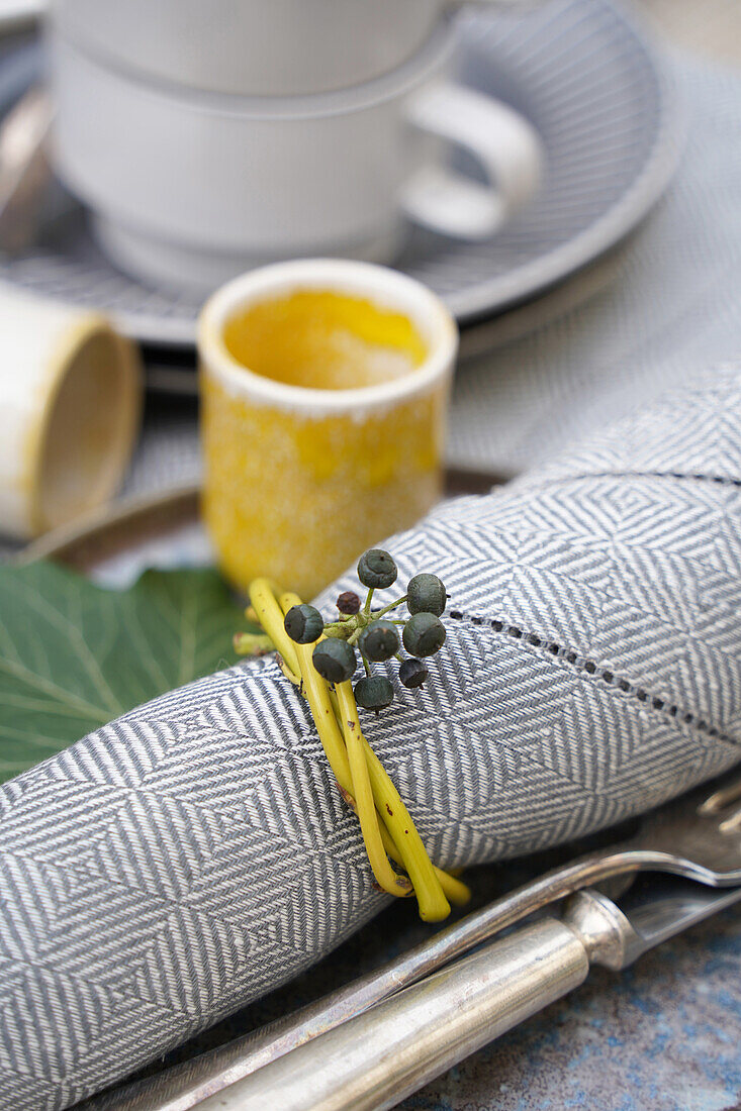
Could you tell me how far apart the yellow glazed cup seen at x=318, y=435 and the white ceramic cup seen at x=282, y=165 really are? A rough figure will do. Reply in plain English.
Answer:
Taking depth into account, the yellow glazed cup seen at x=318, y=435 and the white ceramic cup seen at x=282, y=165 are 89 mm apart.
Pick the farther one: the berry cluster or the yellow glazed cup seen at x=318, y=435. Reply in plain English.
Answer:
Between the berry cluster and the yellow glazed cup seen at x=318, y=435, the one lying at greater depth is the yellow glazed cup.
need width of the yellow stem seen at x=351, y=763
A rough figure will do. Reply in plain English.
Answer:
The physical width of the yellow stem seen at x=351, y=763 comes out to 6 mm.
